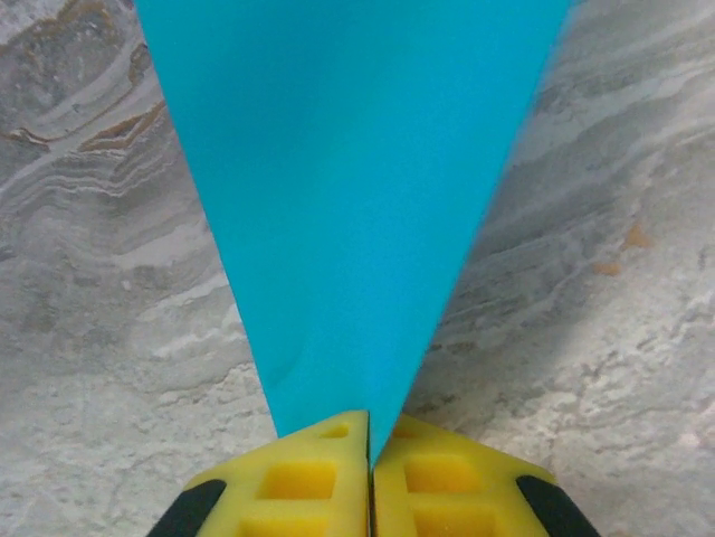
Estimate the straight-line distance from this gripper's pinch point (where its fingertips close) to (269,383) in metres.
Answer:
0.03

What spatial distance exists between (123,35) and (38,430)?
0.11 metres

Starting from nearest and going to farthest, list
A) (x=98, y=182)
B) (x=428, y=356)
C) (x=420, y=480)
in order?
(x=420, y=480), (x=428, y=356), (x=98, y=182)

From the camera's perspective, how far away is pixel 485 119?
3.48 inches

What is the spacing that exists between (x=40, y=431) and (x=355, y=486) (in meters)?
0.10

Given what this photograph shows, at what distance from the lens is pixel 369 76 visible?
0.09m

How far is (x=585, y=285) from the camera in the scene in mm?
84

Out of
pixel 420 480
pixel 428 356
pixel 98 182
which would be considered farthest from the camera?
pixel 98 182

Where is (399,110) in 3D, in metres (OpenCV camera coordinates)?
(0.008, -0.033, 0.091)

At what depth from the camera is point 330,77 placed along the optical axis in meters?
0.09

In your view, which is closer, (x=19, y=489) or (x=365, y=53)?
(x=365, y=53)

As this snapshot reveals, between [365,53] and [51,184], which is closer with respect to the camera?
[365,53]

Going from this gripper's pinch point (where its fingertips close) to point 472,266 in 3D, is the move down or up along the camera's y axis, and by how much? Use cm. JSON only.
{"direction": "up", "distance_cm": 3.5}

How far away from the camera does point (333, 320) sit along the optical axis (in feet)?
0.31

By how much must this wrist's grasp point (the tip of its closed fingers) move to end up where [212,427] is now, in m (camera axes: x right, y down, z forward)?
(-0.037, 0.003, 0.012)

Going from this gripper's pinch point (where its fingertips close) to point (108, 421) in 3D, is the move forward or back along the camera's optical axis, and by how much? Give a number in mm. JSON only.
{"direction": "forward", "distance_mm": 19}

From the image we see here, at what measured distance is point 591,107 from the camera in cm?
8.4

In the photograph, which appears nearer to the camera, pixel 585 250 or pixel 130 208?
pixel 585 250

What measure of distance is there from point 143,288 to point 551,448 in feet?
0.33

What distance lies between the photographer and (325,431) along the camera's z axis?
0.08 metres

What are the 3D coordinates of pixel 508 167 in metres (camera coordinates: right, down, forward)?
(0.029, -0.020, 0.088)

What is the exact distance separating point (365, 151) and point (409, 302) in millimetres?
33

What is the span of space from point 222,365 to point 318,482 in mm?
43

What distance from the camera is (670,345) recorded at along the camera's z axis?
3.16 inches

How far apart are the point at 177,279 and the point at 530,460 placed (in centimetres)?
8.9

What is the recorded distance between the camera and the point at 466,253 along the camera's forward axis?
0.295 ft

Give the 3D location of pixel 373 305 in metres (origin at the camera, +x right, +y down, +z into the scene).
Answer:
(0.002, 0.008, 0.093)
